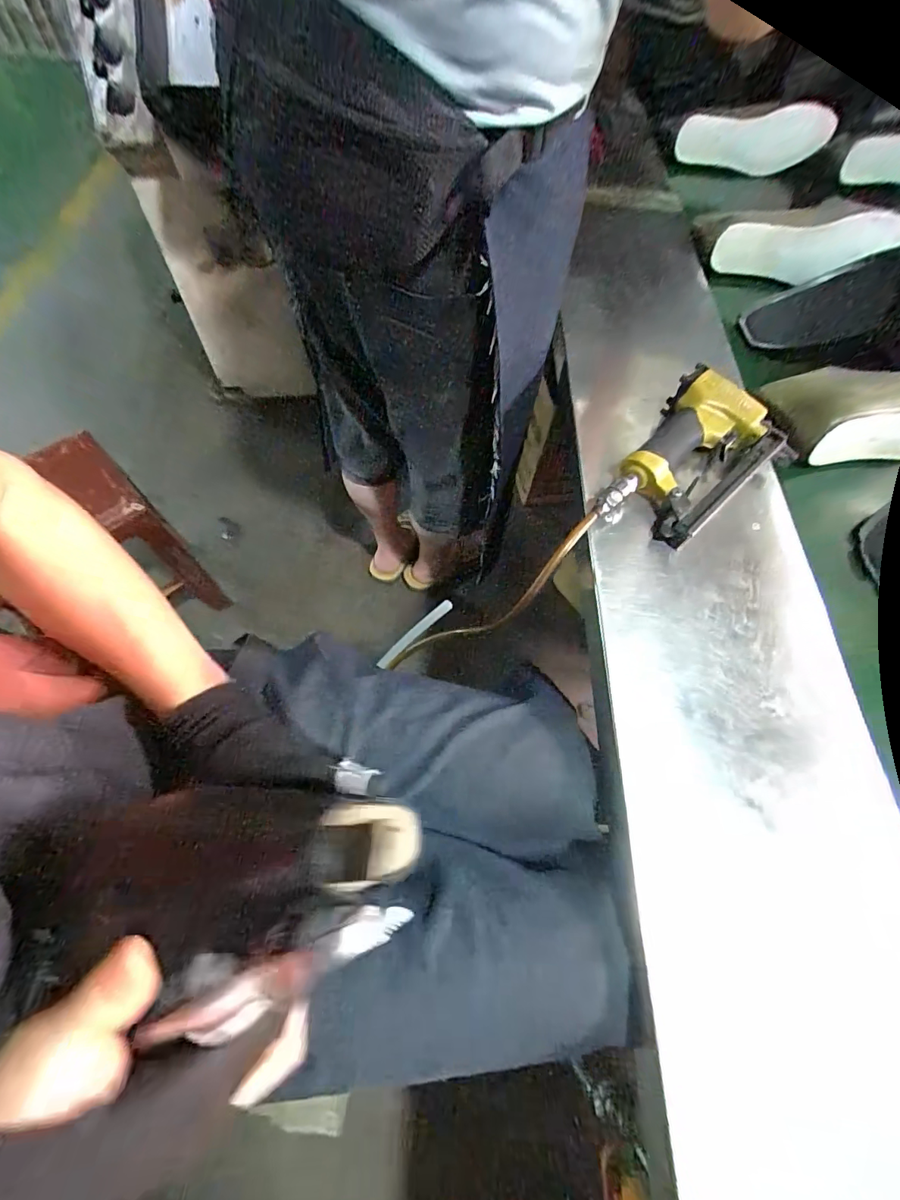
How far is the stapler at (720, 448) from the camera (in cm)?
48.9
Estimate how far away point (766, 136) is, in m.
0.87
